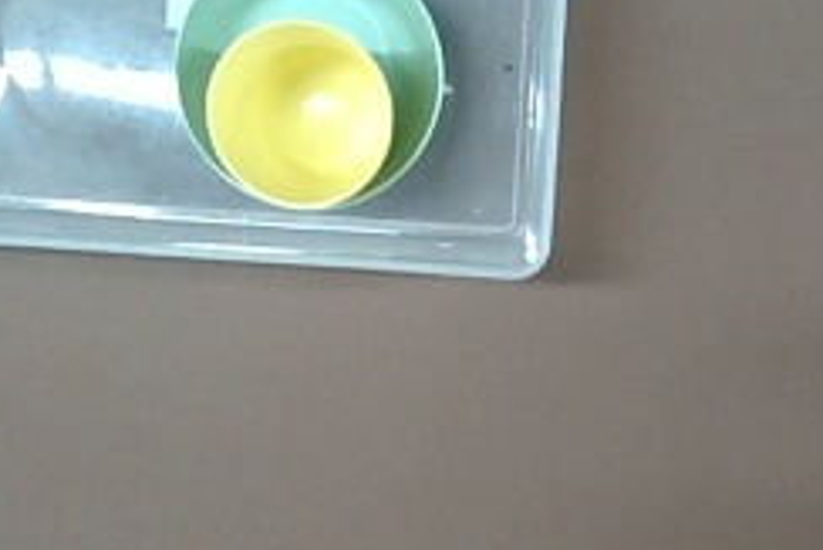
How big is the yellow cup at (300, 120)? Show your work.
Physical span ~ 7.6 cm
Opposite edges: (300, 21), (300, 207)
Span in pixels = 207 - 21 = 186 px
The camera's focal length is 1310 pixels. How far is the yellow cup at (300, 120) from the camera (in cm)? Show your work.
Distance = focal length * physical span / span in pixels = 1310 * 7.6 / 186 = 53.5 cm
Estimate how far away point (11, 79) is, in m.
0.620
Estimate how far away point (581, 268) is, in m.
0.644
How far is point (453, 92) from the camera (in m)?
0.629
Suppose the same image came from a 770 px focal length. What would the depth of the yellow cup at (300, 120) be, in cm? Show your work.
Distance = focal length * physical span / span in pixels = 770 * 7.6 / 186 = 31.5 cm
